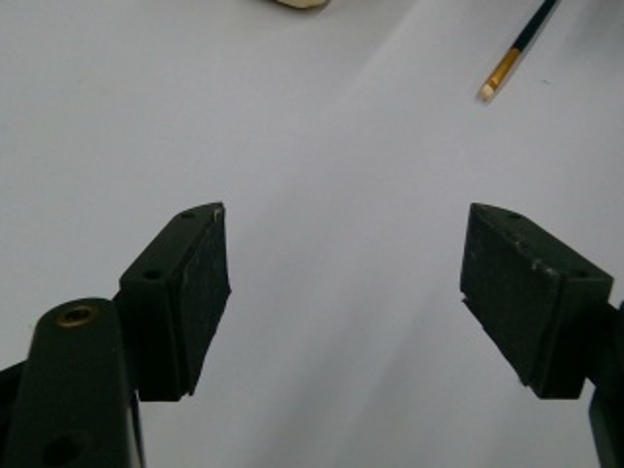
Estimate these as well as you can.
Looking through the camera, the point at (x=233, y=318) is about 19.9 centimeters away.
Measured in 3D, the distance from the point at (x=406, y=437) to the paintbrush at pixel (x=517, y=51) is 22.9 centimeters.
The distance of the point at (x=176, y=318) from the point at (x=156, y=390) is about 1.5 centimeters.
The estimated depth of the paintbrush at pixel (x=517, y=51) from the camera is 25.4 centimeters.
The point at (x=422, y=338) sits 18.9 centimeters from the camera.
